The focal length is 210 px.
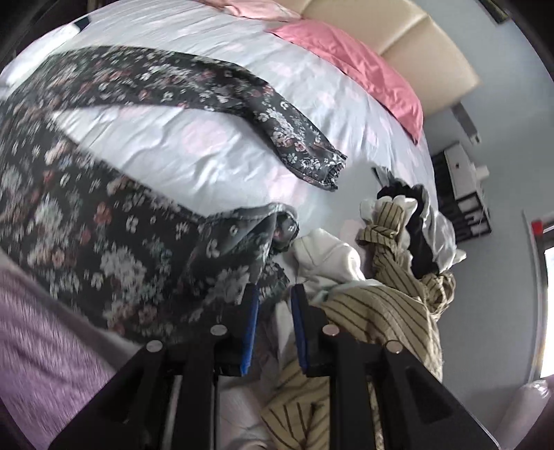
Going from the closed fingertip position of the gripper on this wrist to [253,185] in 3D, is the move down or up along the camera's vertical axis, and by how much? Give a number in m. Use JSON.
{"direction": "up", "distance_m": 0.105}

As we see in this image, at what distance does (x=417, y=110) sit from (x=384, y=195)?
563 mm

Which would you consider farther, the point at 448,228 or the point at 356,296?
the point at 448,228

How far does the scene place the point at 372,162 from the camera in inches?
18.06

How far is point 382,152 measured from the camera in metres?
0.503

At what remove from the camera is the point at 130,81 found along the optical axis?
247 mm

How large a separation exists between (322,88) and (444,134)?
110.9 centimetres

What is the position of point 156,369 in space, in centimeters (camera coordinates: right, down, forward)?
(-4.0, 4.6, 5.3)

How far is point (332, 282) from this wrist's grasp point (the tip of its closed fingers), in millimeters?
129

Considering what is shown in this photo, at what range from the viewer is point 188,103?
284 mm

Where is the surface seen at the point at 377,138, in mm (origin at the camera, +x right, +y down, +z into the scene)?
(298, -274, 517)

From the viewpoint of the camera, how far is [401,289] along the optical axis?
0.853ft

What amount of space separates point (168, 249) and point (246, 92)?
0.909 ft

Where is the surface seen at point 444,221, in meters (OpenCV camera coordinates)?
(0.401, -0.028, 0.381)

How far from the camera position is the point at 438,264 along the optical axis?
30.4cm

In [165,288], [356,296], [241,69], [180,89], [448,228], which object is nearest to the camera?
[356,296]

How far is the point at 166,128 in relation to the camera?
0.269 metres

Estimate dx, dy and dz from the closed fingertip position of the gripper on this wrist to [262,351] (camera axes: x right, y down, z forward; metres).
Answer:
(-0.015, 0.103, 0.095)

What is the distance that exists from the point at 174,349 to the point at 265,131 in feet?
1.061

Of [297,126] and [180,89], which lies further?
[297,126]

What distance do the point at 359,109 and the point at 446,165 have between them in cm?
95.0

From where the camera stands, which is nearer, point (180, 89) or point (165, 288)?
point (165, 288)

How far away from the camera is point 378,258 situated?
32.3 cm

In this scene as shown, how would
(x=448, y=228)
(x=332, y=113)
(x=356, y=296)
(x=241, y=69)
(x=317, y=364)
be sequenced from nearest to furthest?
(x=317, y=364) → (x=356, y=296) → (x=241, y=69) → (x=448, y=228) → (x=332, y=113)

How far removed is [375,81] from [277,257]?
790 millimetres

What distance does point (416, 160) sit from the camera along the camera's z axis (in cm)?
62.1

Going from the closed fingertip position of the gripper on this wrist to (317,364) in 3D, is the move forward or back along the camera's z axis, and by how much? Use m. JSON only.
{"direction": "back", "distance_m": 0.066}
